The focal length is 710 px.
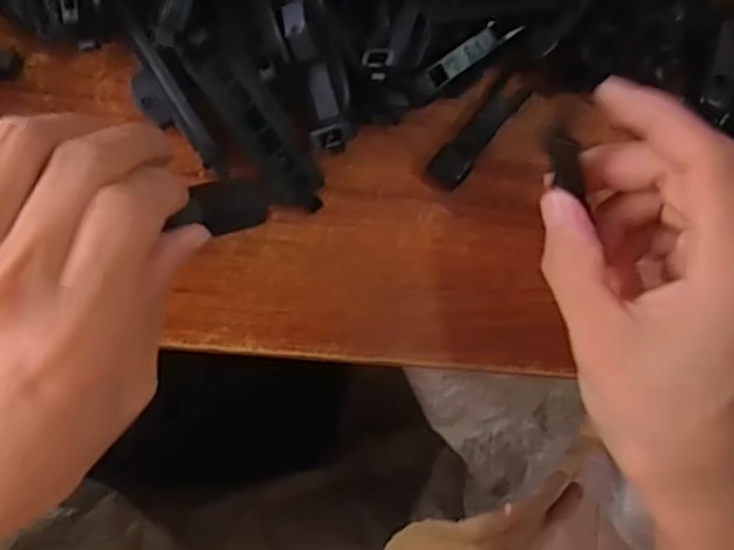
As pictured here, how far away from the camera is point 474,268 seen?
0.27m

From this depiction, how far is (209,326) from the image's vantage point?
0.846ft

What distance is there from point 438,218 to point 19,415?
161mm

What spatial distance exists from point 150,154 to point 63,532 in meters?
0.27

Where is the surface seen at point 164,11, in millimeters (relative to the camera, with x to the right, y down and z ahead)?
(-65, -85, 228)

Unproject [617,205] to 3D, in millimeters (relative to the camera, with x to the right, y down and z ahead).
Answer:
(89, -25, 254)

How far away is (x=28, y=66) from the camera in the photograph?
0.834 feet

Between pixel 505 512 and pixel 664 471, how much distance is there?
0.382ft

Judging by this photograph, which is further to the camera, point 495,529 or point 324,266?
point 495,529

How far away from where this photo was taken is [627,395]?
221 millimetres

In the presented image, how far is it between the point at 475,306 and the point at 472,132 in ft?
0.22

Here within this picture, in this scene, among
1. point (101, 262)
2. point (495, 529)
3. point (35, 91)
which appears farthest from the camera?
point (495, 529)

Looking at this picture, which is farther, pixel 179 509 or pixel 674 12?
pixel 179 509

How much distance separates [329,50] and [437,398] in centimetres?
21.2

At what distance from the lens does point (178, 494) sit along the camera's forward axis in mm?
452

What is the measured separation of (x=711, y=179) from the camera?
0.682 feet

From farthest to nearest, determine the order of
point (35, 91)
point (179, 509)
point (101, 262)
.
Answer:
point (179, 509) > point (35, 91) > point (101, 262)

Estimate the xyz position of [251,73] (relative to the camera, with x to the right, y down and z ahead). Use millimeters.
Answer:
(-39, -69, 242)

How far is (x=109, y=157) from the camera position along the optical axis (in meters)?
0.19

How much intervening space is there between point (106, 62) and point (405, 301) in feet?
0.46

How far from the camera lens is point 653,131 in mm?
219

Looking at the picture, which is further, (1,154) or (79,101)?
(79,101)

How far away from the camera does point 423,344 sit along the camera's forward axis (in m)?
0.27
